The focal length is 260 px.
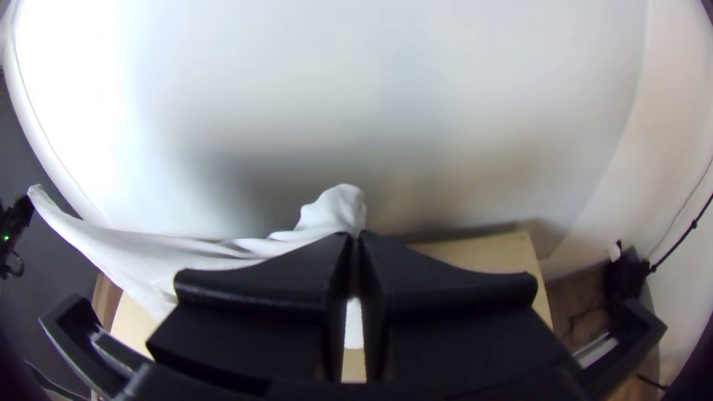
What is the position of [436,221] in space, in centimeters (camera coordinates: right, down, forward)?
(17.8, 11.5, 53.4)

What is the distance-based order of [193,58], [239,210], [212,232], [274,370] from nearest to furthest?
1. [274,370]
2. [193,58]
3. [239,210]
4. [212,232]

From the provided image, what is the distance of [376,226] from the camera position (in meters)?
0.553

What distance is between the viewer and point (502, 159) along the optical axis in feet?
1.332

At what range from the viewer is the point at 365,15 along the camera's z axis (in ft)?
0.878

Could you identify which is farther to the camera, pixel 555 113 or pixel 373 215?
pixel 373 215

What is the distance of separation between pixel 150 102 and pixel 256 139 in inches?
9.31

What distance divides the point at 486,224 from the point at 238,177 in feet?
1.845

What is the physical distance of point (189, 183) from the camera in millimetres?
495

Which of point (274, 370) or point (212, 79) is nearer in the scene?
point (274, 370)

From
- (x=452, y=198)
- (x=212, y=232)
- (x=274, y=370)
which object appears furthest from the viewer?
(x=212, y=232)

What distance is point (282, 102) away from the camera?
0.357m

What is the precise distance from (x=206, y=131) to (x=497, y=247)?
2.042 ft

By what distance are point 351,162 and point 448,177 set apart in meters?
0.176

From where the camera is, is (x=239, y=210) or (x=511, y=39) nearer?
(x=511, y=39)

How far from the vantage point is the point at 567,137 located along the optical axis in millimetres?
359

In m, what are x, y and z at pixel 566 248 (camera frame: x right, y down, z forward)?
(0.781, 0.293, 0.669)

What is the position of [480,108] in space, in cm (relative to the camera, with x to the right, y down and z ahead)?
(18.8, -9.2, 34.2)

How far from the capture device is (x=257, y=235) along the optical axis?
24.17 inches

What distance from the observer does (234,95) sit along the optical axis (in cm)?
34.8

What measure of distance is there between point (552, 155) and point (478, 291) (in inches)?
20.11

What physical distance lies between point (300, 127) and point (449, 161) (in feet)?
0.832

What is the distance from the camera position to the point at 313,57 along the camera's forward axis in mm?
309
